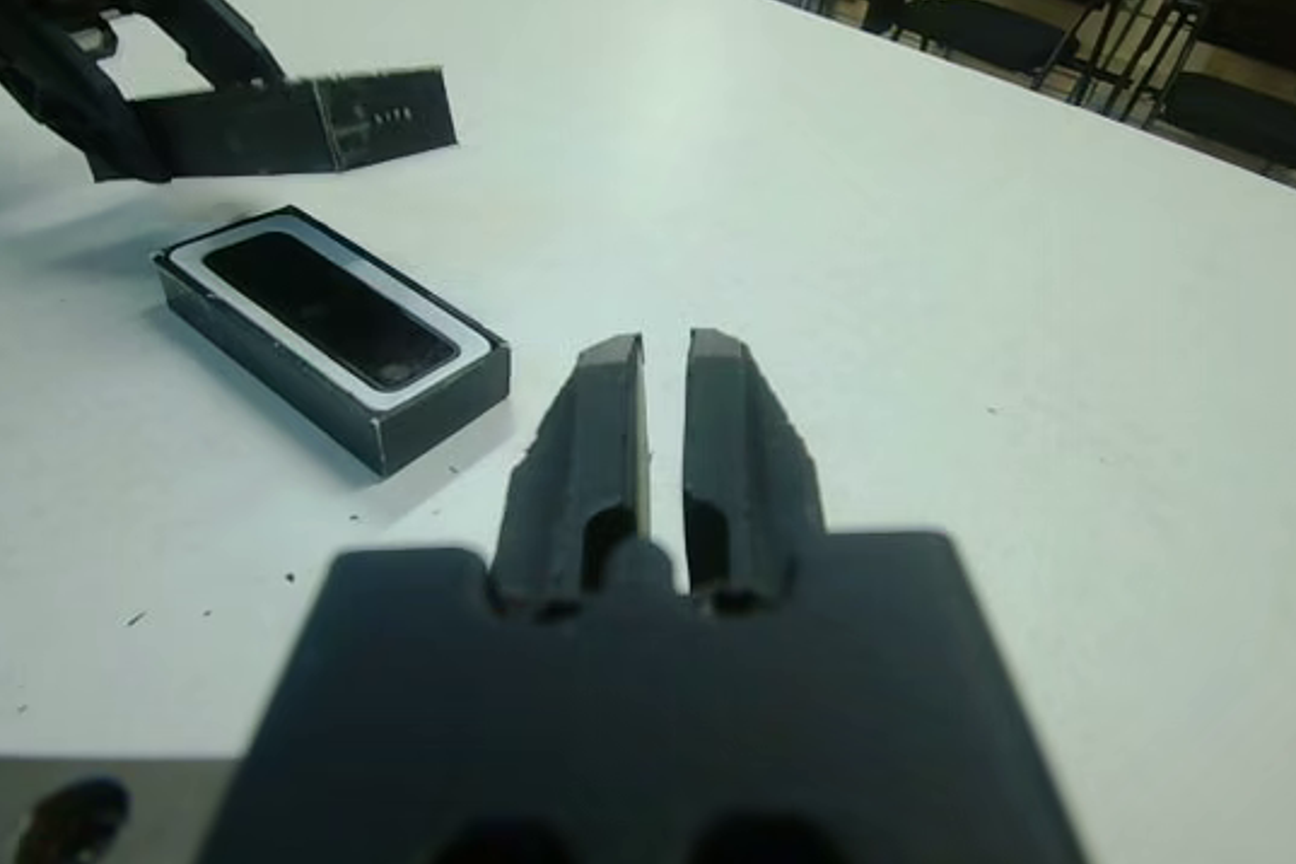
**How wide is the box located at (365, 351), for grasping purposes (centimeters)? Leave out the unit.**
5.2

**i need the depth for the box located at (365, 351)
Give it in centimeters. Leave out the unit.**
20.4

